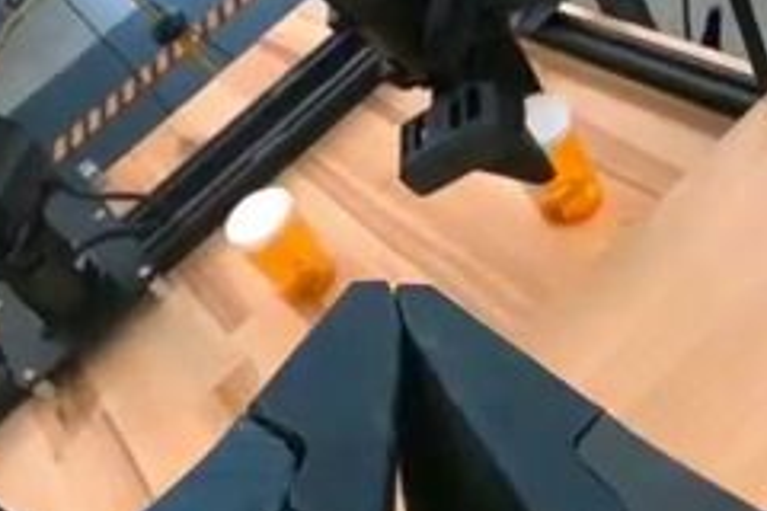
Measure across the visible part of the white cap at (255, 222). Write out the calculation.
Actual size ~ 4.7 cm
Edge pixels: (233, 245), (287, 191)
Apparent size = sqrt((287 - 233)**2 + (245 - 191)**2) = 76 px
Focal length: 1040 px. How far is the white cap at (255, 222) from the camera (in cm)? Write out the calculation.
Distance = focal length * actual size / apparent size = 1040 * 4.7 / 76 = 64.3 cm
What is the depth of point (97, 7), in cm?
322.4
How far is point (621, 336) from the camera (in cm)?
47.0
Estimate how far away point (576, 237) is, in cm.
58.6
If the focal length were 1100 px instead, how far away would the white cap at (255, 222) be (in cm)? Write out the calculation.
Distance = focal length * actual size / apparent size = 1100 * 4.7 / 76 = 68.0 cm
